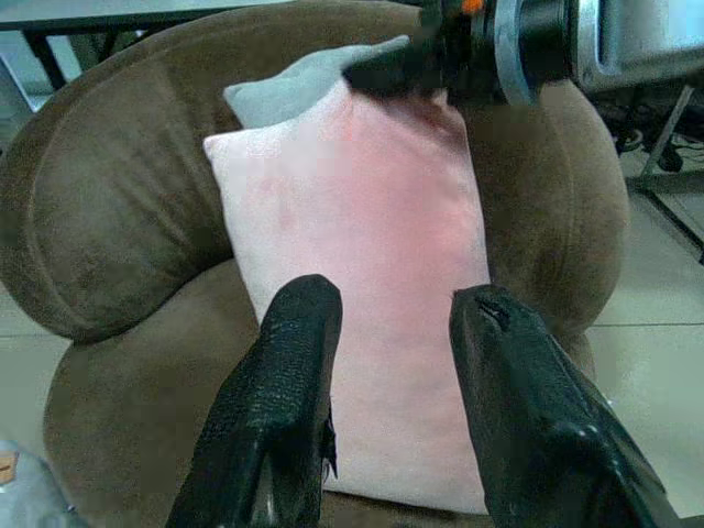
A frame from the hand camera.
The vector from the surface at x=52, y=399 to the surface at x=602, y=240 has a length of 0.796 m.
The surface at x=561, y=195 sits 0.574 m from the camera.
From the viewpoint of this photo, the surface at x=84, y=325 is 0.662 m away.
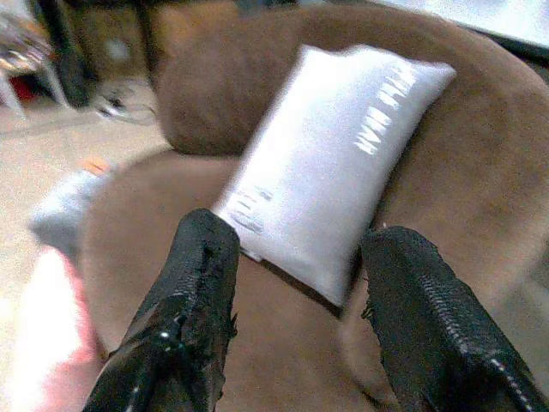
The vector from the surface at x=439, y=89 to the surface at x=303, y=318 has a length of 0.431 m.
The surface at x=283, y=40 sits 0.830 m from the camera.
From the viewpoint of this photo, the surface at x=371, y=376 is 0.453 m away.
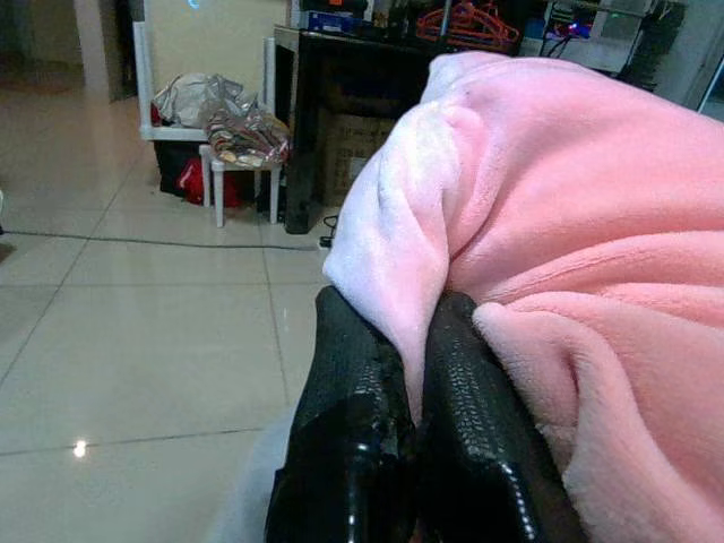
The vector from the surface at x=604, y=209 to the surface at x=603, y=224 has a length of 0.005 m.
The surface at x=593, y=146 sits 0.110 m from the camera.
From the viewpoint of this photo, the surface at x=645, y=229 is 0.097 m away.
